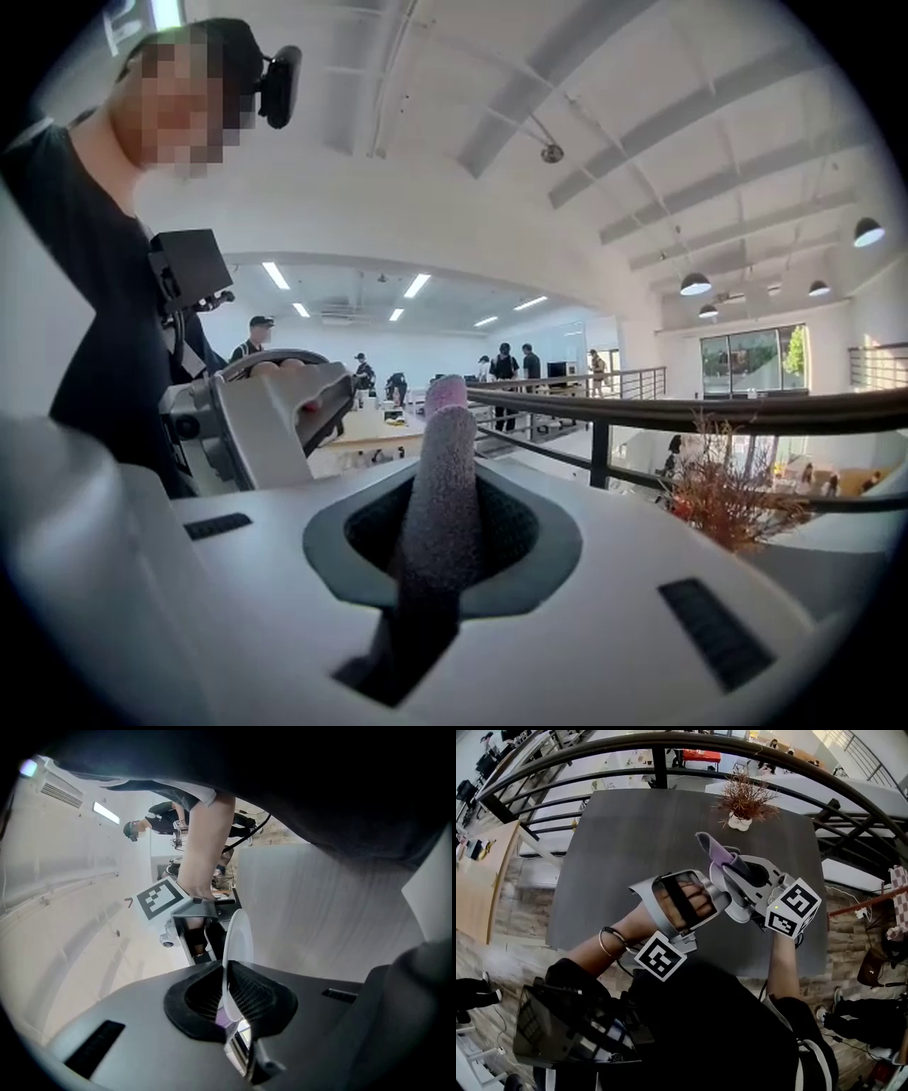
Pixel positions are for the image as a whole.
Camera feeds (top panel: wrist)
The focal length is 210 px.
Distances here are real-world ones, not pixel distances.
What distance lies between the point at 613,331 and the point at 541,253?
319.3 centimetres

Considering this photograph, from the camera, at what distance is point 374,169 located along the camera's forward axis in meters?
1.791

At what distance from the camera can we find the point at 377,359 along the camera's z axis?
20.973 feet

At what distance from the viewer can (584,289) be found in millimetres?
3168

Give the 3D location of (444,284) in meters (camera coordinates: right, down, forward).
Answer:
(-0.082, -1.978, 5.823)

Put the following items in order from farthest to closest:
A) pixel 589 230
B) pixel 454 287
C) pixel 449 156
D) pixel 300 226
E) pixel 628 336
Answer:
pixel 454 287, pixel 628 336, pixel 589 230, pixel 449 156, pixel 300 226

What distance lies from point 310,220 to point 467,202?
175.2 cm

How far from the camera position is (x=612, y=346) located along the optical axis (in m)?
4.381

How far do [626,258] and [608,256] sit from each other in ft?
3.095

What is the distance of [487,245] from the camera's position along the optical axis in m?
2.346

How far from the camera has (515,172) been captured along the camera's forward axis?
2.393 meters

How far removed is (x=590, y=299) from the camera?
3246mm

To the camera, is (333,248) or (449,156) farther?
(449,156)

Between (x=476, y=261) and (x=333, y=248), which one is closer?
(x=333, y=248)

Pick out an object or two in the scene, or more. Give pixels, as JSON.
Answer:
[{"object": "rolled cloth", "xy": [436, 454]}]

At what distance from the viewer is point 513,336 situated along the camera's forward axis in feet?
20.297

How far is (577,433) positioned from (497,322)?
3960 millimetres

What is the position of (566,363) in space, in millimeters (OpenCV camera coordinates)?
(2161, 155, 3611)
